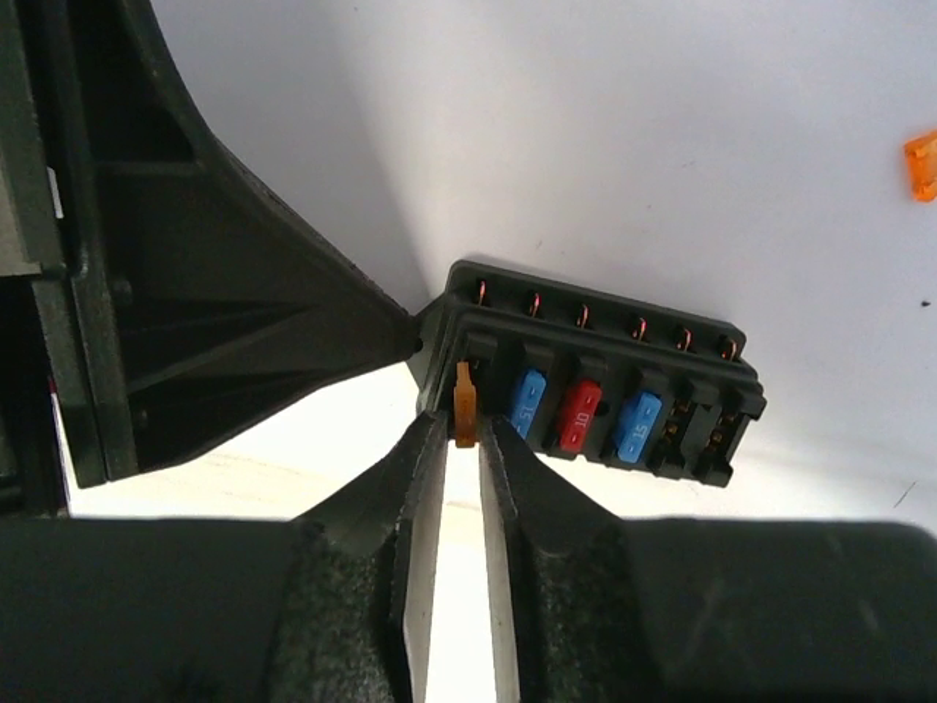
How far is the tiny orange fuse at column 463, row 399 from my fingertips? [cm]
0.9
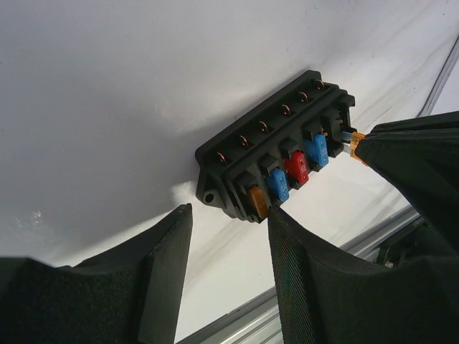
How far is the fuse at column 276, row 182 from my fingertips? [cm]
3.3
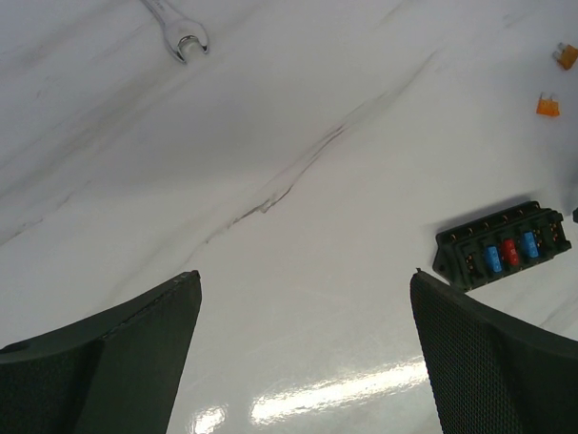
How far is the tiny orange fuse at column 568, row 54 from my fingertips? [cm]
33.8
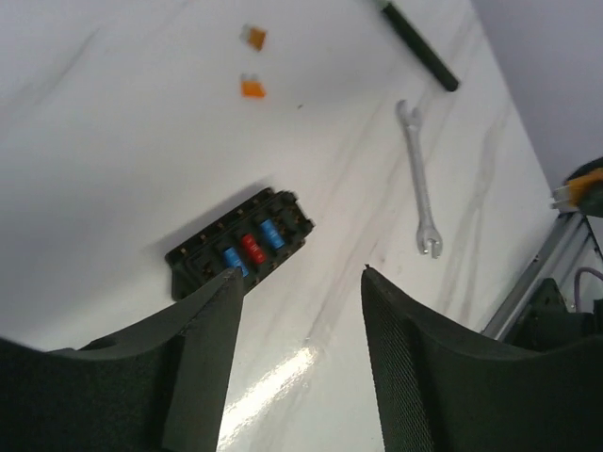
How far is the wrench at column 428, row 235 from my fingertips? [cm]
26.8
